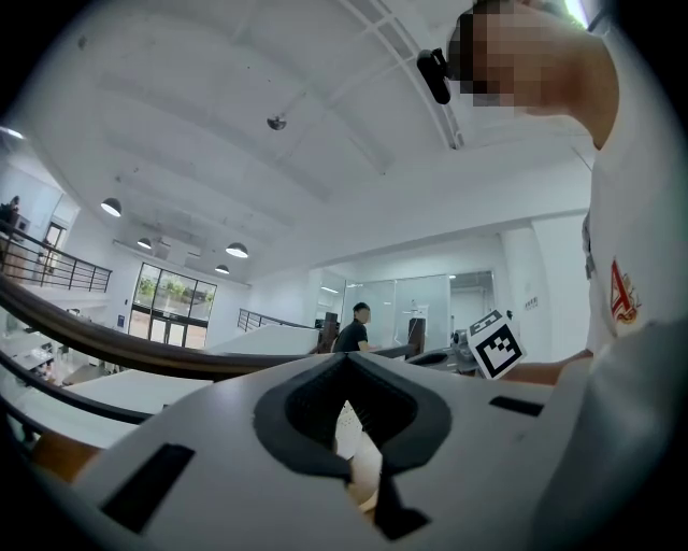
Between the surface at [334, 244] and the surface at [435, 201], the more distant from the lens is the surface at [334, 244].
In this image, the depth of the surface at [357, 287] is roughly 4.71 meters.
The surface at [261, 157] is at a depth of 2.36 meters.
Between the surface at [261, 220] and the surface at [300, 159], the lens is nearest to the surface at [300, 159].
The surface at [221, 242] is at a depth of 5.02 meters.
